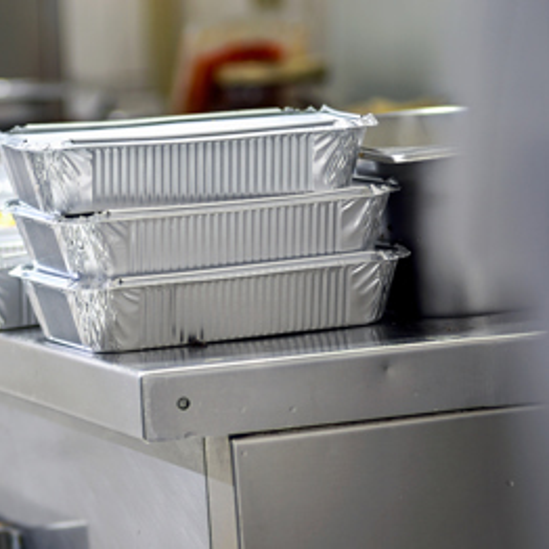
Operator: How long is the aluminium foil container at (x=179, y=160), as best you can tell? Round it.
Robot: roughly 20 cm
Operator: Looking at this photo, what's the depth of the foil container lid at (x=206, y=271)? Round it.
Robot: roughly 108 cm
